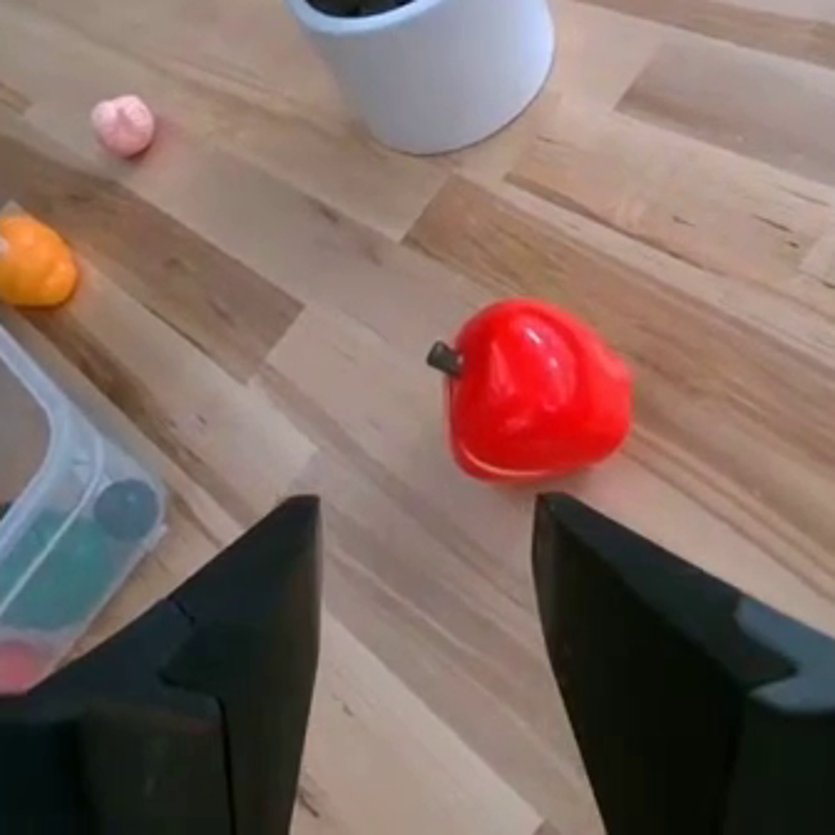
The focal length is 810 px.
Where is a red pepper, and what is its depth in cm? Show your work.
Location: (538, 388)
Endpoints: (511, 299), (558, 475)
Size in the image = √((558 − 511)² + (475 − 299)²) = 182 px
Real size ≈ 5.6 cm
Depth = focal length × real size ÷ size in the image = 810 × 5.6 ÷ 182 = 24.9 cm
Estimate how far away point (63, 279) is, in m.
0.41
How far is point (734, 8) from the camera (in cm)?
31.9
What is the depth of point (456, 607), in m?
0.27
